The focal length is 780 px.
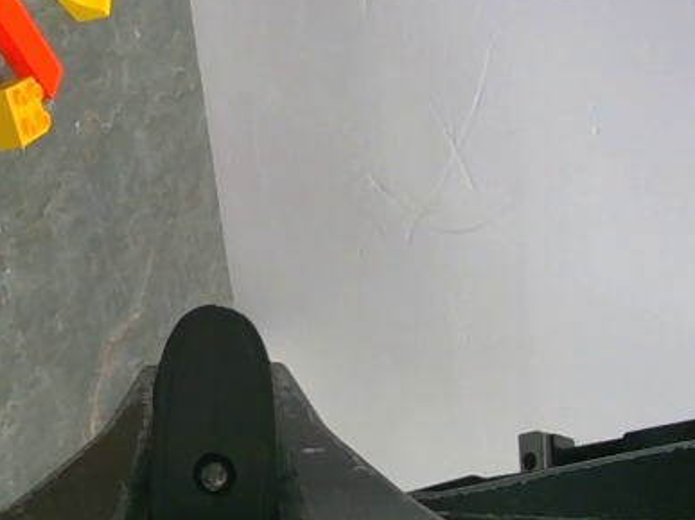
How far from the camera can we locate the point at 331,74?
30.73 inches

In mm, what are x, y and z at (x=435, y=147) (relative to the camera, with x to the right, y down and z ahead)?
(82, -110, 788)

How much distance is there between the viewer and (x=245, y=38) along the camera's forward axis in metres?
0.78

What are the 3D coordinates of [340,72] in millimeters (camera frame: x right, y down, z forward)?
(-10, -185, 779)

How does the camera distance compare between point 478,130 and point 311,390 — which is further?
point 311,390

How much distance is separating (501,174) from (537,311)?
0.14m

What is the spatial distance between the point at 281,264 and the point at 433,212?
168 mm

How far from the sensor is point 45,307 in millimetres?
443

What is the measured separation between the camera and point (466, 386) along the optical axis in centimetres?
84.7

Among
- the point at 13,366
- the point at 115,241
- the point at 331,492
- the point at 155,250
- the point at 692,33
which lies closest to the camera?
the point at 331,492

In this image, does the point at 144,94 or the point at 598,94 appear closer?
the point at 144,94

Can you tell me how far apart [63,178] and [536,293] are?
0.51 metres

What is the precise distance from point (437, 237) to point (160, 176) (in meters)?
0.30

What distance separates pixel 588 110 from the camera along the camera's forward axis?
0.76 meters

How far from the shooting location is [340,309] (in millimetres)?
842

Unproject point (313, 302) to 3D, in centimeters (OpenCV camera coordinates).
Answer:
(-4.0, 4.6, 84.2)

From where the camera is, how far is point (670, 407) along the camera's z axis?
0.83 m

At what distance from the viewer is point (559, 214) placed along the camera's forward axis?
790mm

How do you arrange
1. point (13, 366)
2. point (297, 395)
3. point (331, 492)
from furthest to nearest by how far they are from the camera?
1. point (13, 366)
2. point (297, 395)
3. point (331, 492)

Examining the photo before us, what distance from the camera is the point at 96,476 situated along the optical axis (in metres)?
0.09

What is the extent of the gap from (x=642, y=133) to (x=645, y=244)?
0.347 feet

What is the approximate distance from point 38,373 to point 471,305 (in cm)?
49.8

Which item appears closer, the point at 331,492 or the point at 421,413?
the point at 331,492
